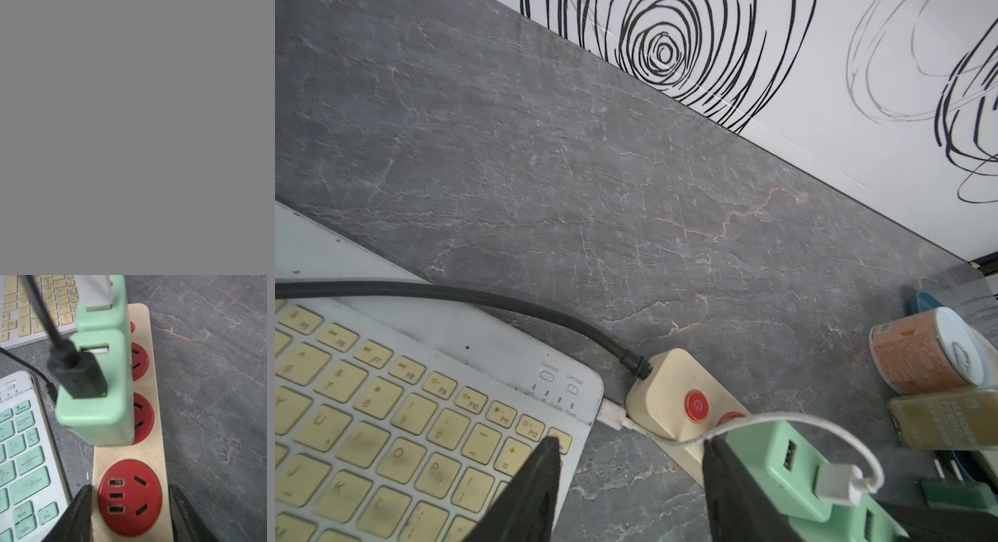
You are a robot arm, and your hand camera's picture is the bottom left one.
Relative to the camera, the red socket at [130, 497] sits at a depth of 8.5 centimetres.
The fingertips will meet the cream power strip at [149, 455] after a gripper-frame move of 1.2 centimetres right, 2.0 centimetres up and 1.0 centimetres forward.
